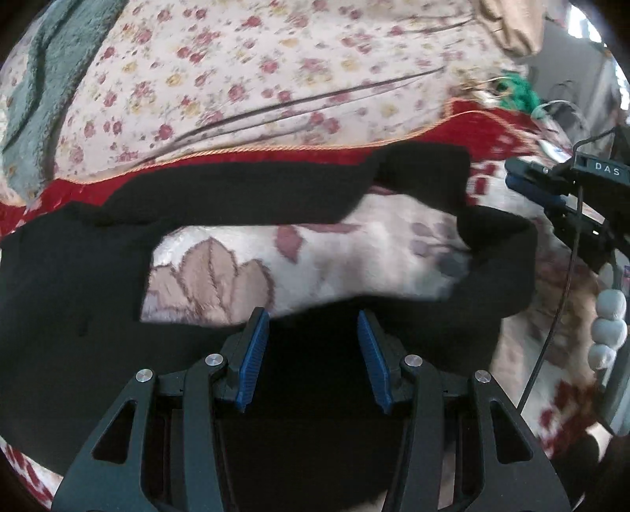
[request] I'm wondering how far the spot at pixel 348,324 is from the spot at pixel 347,151. Measure in cm.
[reply] 27.9
[request] Depth of the spot at pixel 348,324 from the viewer (cm)?
[reply] 14.4
[request] Could you estimate how far the spot at pixel 126,321 is from the camera (cm)?
[reply] 12.0
[request] Guess how far the spot at pixel 214,243 is from the lens. Measure in cm.
[reply] 17.5
[request] What's the depth of the spot at pixel 347,151 in this frame (cm)?
[reply] 33.6
[request] From this vantage point, how far off is the spot at pixel 172,193 (cm)?
[reply] 17.8
[request] From where the camera stands, is the spot at pixel 163,189 or the spot at pixel 427,243 closer?
[reply] spot at pixel 163,189
